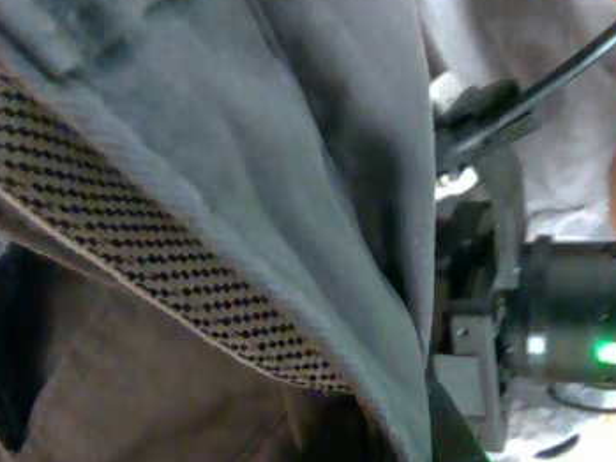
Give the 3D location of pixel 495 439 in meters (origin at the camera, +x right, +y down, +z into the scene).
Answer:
(0.068, 0.076, 0.203)

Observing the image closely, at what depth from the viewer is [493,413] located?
19.9cm

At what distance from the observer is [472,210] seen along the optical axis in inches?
9.04

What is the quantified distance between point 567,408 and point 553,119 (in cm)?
19.8

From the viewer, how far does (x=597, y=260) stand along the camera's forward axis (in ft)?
0.66

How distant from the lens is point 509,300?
20.6 centimetres

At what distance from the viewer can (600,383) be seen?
203mm

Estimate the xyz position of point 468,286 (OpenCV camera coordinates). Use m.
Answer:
(0.056, 0.019, 0.195)

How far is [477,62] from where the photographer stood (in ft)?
1.02

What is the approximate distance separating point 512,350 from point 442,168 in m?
0.07

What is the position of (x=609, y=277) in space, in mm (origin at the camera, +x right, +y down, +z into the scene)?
(108, 17, 193)

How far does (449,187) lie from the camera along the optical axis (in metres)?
0.20

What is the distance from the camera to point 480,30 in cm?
30.8

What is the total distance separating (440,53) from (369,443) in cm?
26.5

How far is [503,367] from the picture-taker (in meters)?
0.21
